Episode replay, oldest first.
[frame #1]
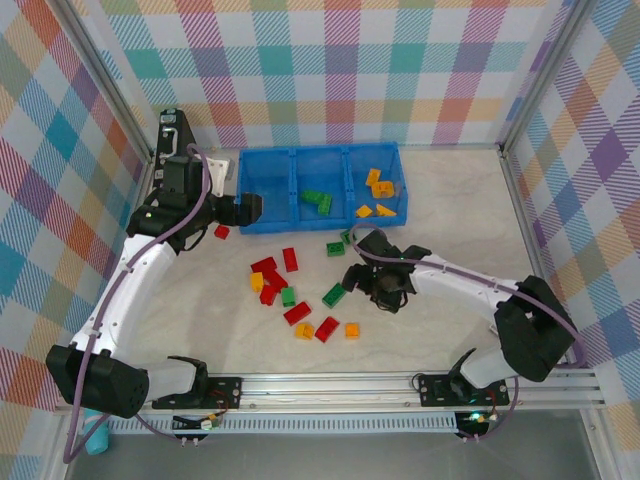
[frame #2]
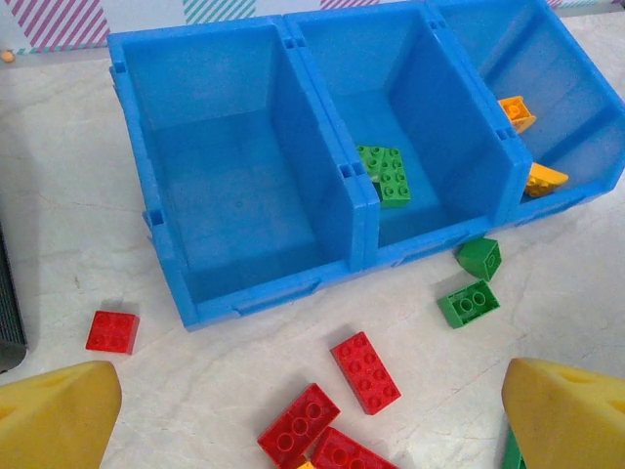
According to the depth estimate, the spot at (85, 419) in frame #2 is 0.08 m from the camera.
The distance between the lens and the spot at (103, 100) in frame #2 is 0.42 m.
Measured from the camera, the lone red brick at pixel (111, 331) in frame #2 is 0.31 m away.
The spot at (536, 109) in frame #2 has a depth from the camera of 0.46 m.
